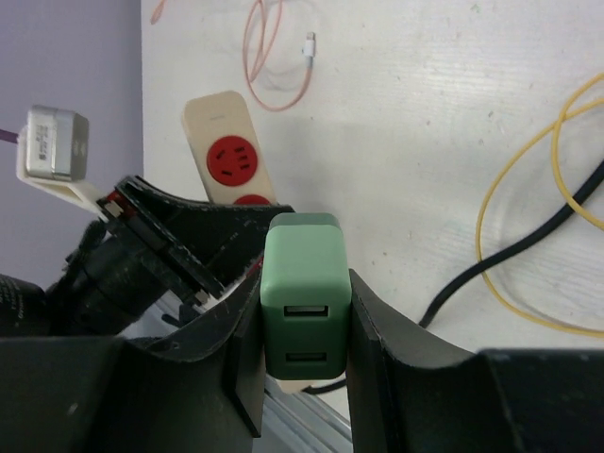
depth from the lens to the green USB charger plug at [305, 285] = 11 cm
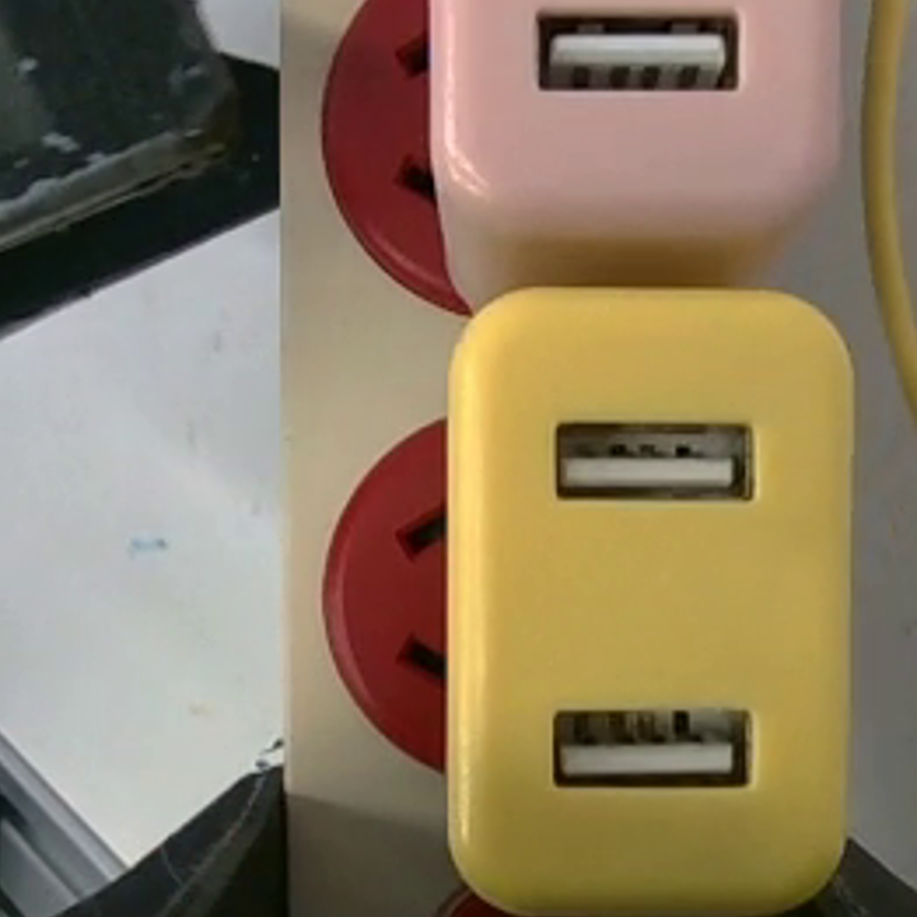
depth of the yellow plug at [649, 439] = 10 cm
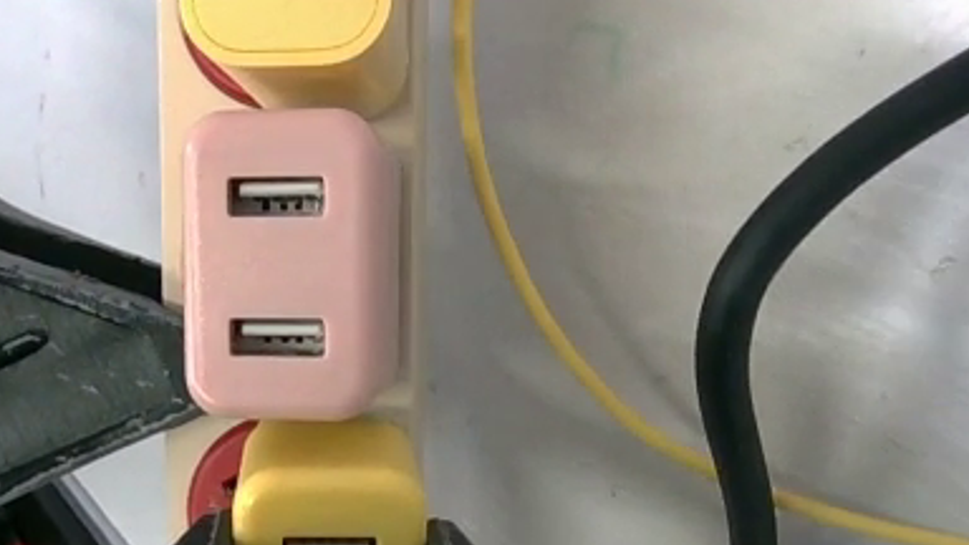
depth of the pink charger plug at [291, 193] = 13 cm
